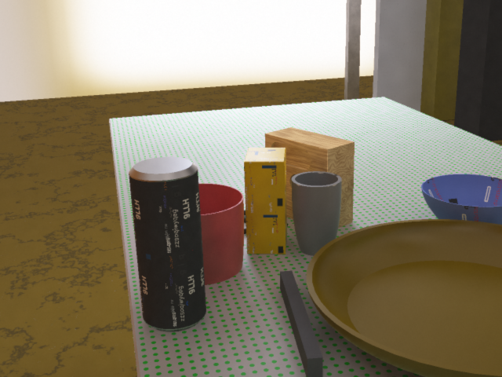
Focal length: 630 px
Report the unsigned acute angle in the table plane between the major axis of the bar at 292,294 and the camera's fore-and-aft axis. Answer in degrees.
5
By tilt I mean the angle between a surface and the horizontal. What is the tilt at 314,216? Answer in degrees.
87
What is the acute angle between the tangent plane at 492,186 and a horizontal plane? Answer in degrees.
67
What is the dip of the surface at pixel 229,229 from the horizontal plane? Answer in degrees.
89
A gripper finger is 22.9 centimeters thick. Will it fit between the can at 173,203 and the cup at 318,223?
no
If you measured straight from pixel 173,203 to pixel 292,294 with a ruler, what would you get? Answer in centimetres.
13.2
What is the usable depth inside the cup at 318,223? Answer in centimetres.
7.4
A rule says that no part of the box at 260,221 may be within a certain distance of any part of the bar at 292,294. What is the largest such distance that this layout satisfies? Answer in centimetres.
7.2
